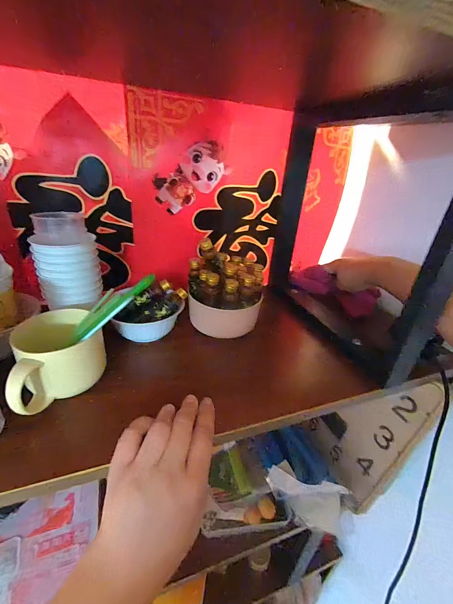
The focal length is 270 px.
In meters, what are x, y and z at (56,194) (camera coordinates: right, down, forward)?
(-0.232, -0.147, 0.371)

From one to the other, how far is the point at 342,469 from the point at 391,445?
0.395ft

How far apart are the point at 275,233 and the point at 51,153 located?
0.358 m

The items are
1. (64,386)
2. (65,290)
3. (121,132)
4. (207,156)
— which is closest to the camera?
(64,386)

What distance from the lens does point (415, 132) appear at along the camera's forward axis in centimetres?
41.5

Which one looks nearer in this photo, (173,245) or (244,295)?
(244,295)

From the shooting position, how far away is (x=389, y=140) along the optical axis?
45.8 cm

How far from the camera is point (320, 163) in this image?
48.2cm

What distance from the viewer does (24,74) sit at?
30.2 centimetres

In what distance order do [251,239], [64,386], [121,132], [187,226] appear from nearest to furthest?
[64,386]
[121,132]
[187,226]
[251,239]

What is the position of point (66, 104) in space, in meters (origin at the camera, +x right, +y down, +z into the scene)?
(-0.193, -0.238, 0.327)

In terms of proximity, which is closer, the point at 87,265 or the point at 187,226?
the point at 87,265

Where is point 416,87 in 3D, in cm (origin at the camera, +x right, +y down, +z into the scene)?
(23.1, -26.0, 33.0)

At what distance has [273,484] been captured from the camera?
43.8 centimetres

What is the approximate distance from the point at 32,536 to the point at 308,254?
0.672m

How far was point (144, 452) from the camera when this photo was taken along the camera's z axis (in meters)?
0.214

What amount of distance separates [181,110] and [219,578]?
88.6 centimetres

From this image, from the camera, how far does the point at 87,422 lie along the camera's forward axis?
28.7 centimetres

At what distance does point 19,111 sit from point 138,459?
40.0 centimetres

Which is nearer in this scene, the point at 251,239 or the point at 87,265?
the point at 87,265

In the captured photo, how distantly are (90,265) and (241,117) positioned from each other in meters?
0.294

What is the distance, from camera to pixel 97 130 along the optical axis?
0.349m

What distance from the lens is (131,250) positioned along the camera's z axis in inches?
16.74
